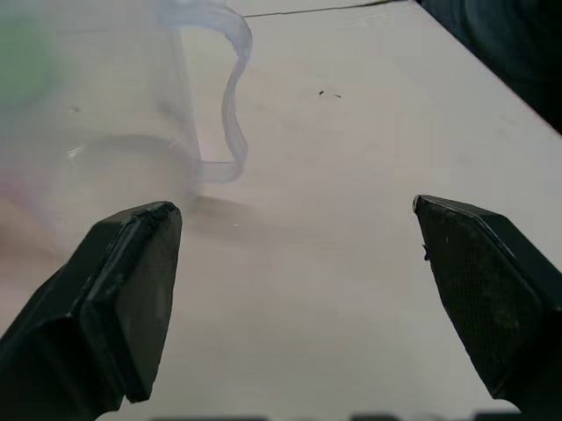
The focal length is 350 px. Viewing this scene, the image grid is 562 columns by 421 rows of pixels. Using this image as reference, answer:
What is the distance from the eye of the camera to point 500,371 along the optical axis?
0.065m

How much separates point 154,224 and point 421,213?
72mm

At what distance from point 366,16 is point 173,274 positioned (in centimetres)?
38.8

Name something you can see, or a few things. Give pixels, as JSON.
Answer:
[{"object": "cup", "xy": [106, 132]}]

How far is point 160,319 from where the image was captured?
0.076 meters

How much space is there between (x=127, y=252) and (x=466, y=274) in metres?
0.071

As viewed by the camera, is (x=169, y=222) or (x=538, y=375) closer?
(x=538, y=375)

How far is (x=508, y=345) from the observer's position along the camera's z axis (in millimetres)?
63

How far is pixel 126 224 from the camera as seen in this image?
0.071 meters

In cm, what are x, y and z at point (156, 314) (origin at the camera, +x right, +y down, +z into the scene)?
(-2.7, 2.3, 7.4)

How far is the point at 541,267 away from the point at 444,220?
0.025 meters

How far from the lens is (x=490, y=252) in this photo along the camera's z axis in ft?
0.220

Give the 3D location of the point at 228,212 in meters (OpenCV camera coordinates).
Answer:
(-0.029, 0.003, 0.190)

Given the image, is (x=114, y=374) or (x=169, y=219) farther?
(x=169, y=219)

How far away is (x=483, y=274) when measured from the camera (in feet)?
0.227

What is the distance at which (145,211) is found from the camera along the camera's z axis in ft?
0.262

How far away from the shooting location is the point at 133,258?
6.5cm
